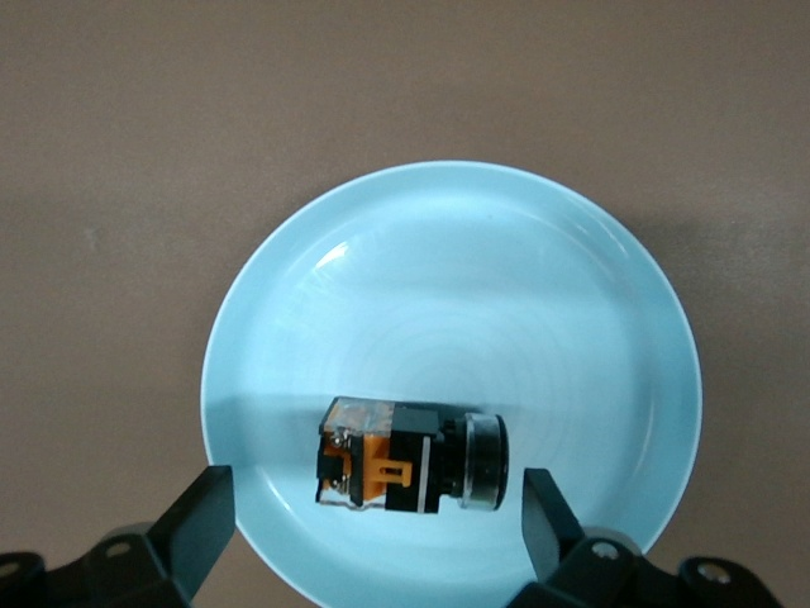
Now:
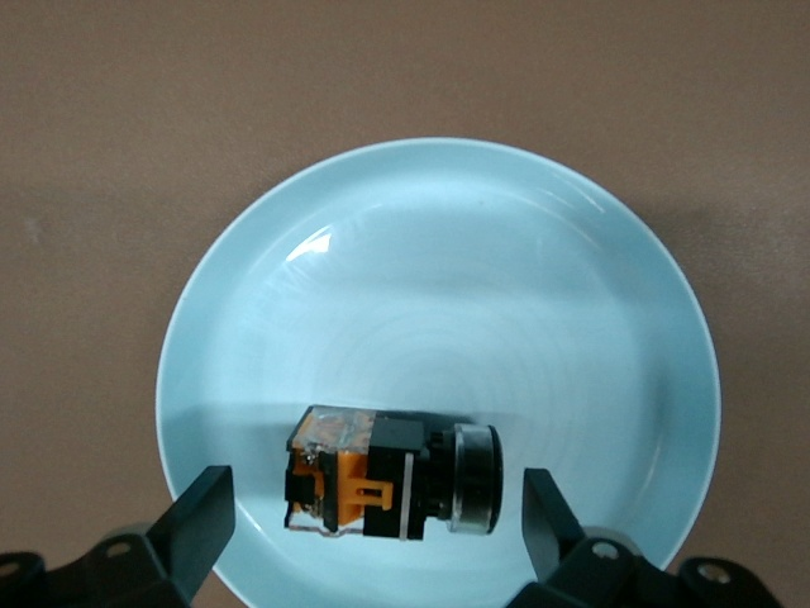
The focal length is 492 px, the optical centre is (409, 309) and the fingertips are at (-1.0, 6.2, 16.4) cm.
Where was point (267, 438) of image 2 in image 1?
[297, 425]
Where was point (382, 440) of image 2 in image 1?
[402, 425]
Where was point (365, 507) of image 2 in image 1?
[387, 484]
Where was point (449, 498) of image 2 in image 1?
[461, 477]
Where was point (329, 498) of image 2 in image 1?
[355, 476]
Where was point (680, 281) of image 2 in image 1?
[666, 288]
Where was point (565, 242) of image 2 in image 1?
[564, 252]
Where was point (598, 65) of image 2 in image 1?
[594, 95]
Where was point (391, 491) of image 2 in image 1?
[410, 470]
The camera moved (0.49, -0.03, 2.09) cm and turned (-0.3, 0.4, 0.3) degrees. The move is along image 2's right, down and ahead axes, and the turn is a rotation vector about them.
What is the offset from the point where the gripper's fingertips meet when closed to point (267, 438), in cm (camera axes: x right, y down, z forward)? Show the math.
Same point in image 1: (297, 425)
Lens distortion: small
Without the rotation = (297, 425) rotated by (0.3, -0.4, -0.3) degrees = (294, 423)
Shift in x = 294 - 267 = 27 px
Pixels from centre = 294 - 409 = -115 px
Depth = (focal length * move right - pixels from centre * move ahead) / shift = (492 * 0.49 - (-115) * 2.09) / 27 = (241.08 - (-240.35)) / 27 = 481.43 / 27 = 17.8 cm
Right of the camera = (x - centre x) * depth / focal length = (267 - 409) * 17.8 / 492 = -5.1 cm
Down from the camera = (y - centre y) * depth / focal length = (438 - 309) * 17.8 / 492 = 4.7 cm
Offset = (right, down, depth) - fingertips = (-5.1, 4.7, 17.8) - (-1.0, 6.2, 16.4) = (-4.1, -1.5, 1.4) cm
If I closed now, would that point be between the fingertips? maybe
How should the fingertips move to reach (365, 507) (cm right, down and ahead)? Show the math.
Same point in image 1: (387, 484)
Lens distortion: small
Without the rotation = (387, 484) rotated by (0.3, -0.4, -0.3) degrees = (385, 481)
Shift in y = 481 - 507 = -26 px
Pixels from centre = 481 - 309 = 172 px
Depth = (focal length * move down - pixels from centre * move ahead) / shift = (492 * (-0.03) - 172 * 2.09) / (-26) = (-14.76 - 359.48) / (-26) = -374.24 / (-26) = 14.4 cm
Right of the camera = (x - centre x) * depth / focal length = (365 - 409) * 14.4 / 492 = -1.3 cm
Down from the camera = (y - centre y) * depth / focal length = (507 - 309) * 14.4 / 492 = 5.8 cm
Offset = (right, down, depth) - fingertips = (-1.3, 5.8, 14.4) - (-1.0, 6.2, 16.4) = (-0.3, -0.4, -2.0) cm
If I closed now, would that point be between the fingertips? yes
